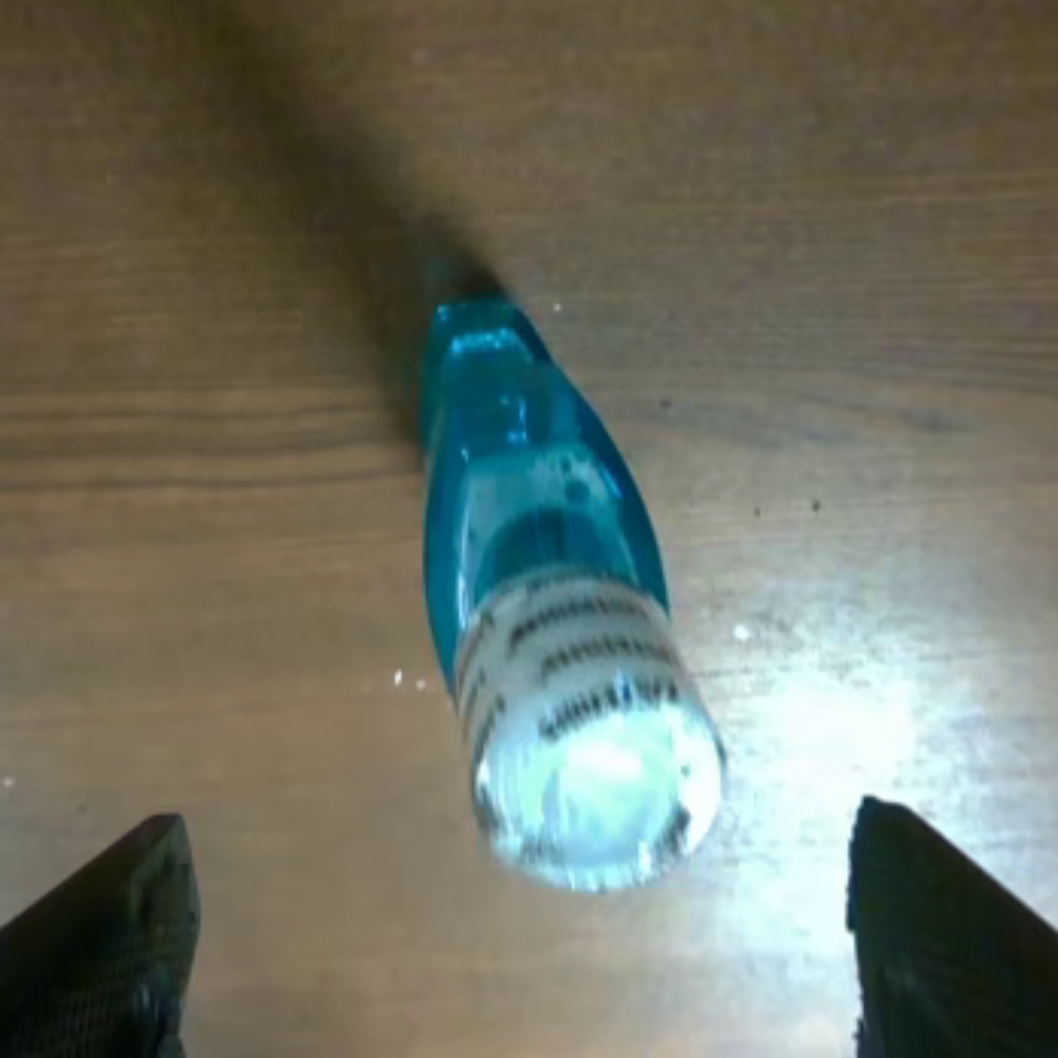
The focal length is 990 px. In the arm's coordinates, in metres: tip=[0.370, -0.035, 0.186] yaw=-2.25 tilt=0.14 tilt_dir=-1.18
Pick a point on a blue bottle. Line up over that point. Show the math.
Blue bottle: pixel (573, 691)
Where the gripper would land: (471, 733)
Error right in the image ≈ 0.011 m
Error up in the image ≈ 0.007 m
Image right, in the arm's axes = (cos(yaw), sin(yaw)) = (cos(-2.25), sin(-2.25)) = (-0.628, -0.778)
Image up, in the arm's axes = (-sin(yaw), cos(yaw)) = (0.778, -0.628)
Move = error right × image right + error up × image up = 0.011 × (-0.628, -0.778) + 0.007 × (0.778, -0.628) = (-0.001, -0.013) m
Target = tip + move = (0.370, -0.035) + (-0.001, -0.013) = (0.369, -0.048) m
Distance to move = √((-0.001)² + (-0.013)²) = 0.013 m
Lined up before moving (within 0.02 m)? 0.013 < 0.02, so yes
